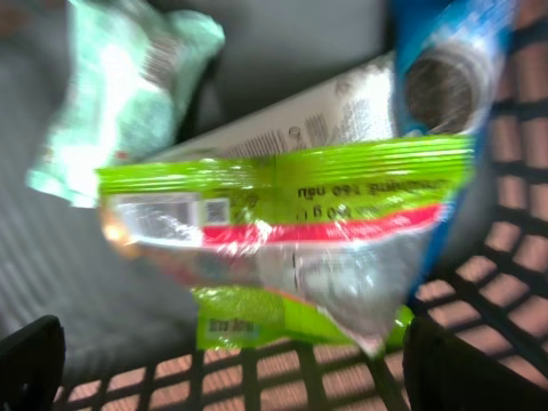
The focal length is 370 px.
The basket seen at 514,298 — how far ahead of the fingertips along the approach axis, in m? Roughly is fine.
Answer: about 0.08 m
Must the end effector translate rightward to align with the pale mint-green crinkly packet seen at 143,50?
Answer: no
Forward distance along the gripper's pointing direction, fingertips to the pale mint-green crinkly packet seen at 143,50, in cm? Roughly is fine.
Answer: about 13 cm
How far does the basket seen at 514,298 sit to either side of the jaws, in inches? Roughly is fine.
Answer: right by 6 in
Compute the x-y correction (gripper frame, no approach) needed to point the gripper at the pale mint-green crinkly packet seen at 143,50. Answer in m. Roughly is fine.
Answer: left by 0.04 m and up by 0.06 m
